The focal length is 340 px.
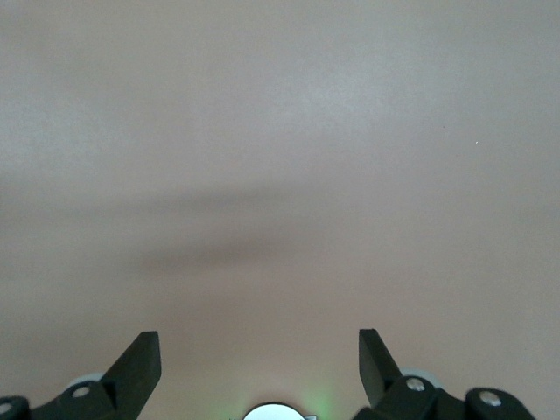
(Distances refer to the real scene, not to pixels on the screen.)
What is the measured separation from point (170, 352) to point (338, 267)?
395 millimetres

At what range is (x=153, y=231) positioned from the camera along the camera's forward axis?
650 mm

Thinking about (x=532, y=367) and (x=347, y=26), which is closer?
(x=347, y=26)

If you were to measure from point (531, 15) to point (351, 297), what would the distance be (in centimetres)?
57.4

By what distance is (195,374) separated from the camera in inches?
28.29

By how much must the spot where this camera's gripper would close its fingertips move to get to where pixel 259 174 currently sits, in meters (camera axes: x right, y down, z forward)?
(-0.031, -0.127, 0.457)

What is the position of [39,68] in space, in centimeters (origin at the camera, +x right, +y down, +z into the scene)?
(-42.4, -25.0, 58.7)

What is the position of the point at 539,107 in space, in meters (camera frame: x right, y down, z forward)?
(0.445, -0.180, 0.581)

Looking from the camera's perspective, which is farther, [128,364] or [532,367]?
[532,367]

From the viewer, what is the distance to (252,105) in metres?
0.593

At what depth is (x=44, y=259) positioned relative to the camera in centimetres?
66.7

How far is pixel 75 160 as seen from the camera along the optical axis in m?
0.622

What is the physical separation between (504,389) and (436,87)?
0.638 meters

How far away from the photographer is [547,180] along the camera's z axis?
608mm

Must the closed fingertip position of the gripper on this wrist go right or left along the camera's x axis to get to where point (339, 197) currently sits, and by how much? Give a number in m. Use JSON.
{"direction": "right", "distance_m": 0.117}

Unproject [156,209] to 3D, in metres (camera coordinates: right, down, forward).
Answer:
(-0.239, -0.003, 0.640)

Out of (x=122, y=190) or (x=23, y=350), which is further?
(x=23, y=350)

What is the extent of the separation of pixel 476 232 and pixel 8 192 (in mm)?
890

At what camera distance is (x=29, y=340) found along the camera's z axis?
708 millimetres

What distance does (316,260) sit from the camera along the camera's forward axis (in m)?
0.654

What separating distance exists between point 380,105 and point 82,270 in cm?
65.0

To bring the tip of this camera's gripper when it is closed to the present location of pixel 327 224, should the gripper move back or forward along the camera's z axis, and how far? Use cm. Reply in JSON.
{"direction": "forward", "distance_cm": 47.4}

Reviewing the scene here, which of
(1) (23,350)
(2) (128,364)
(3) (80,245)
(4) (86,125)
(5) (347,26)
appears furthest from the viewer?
(1) (23,350)

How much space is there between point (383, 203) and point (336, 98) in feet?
0.682

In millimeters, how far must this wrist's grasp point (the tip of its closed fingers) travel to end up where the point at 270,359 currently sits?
596

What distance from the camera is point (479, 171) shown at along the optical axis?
0.608m

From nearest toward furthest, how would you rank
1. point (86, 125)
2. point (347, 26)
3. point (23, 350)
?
point (347, 26)
point (86, 125)
point (23, 350)
